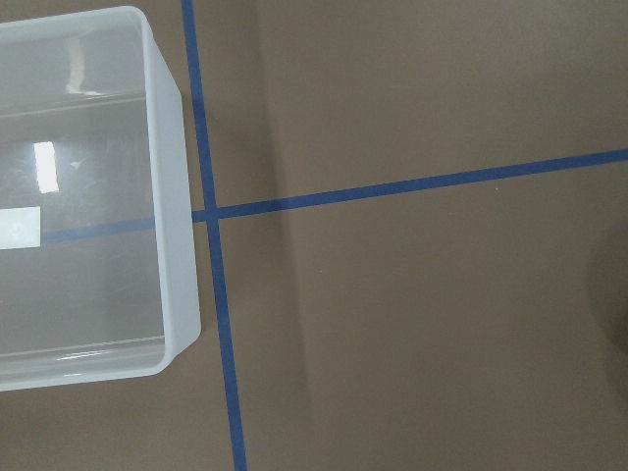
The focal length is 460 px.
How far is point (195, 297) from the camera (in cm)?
36.9
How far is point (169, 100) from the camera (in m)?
0.349
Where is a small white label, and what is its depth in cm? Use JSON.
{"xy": [21, 226], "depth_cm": 38.5}
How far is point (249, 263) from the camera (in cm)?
38.2
